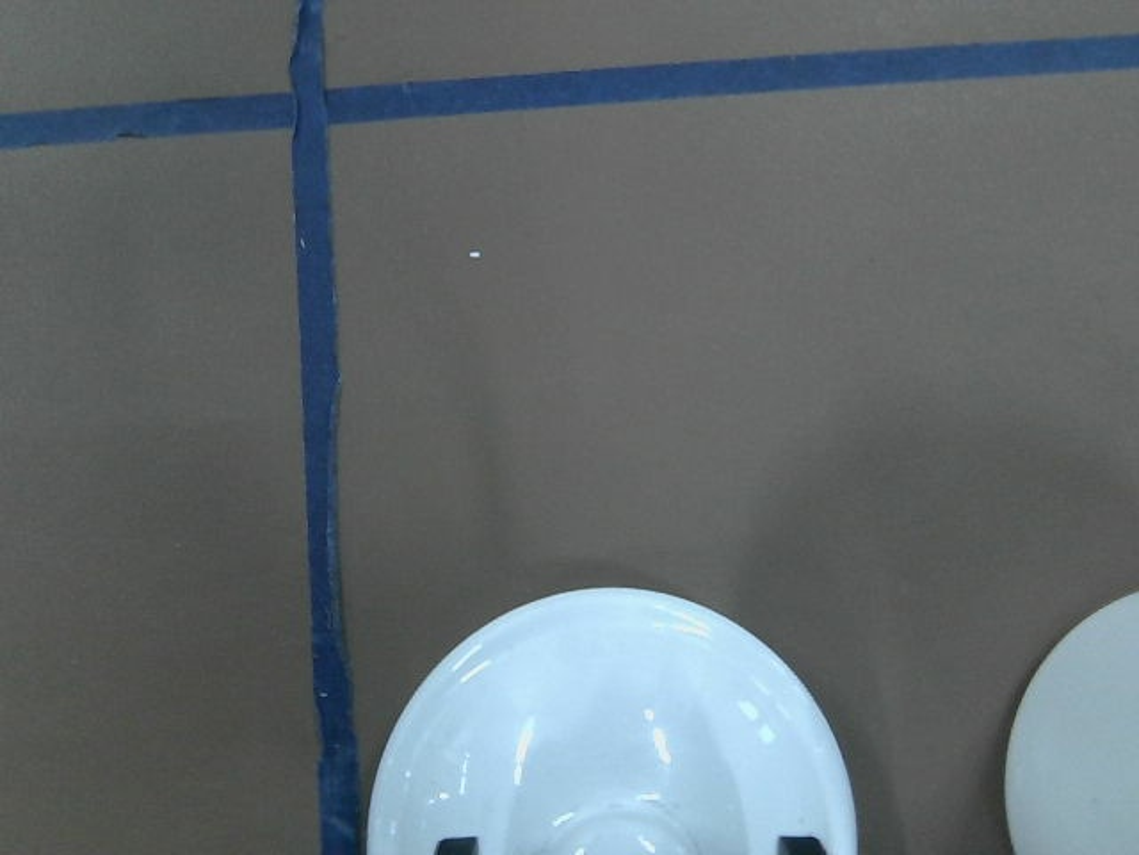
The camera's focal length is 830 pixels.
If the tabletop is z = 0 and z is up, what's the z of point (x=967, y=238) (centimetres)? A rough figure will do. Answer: 0
